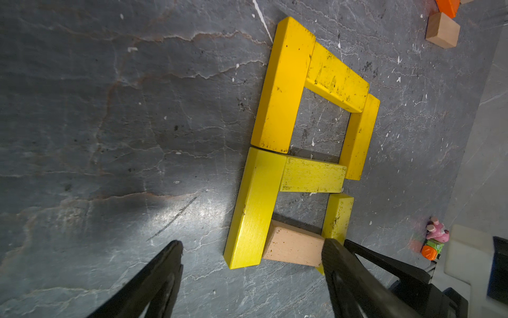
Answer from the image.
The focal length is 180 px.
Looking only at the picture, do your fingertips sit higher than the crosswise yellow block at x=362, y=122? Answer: no
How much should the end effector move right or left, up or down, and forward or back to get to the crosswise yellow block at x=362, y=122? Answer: right: 12.0 centimetres, then up: 2.8 centimetres, then forward: 12.5 centimetres
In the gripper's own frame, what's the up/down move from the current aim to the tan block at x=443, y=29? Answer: up: 12.2 centimetres
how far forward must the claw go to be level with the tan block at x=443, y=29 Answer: 24.7 centimetres
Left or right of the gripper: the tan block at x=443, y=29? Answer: right
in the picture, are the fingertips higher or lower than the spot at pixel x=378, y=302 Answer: higher
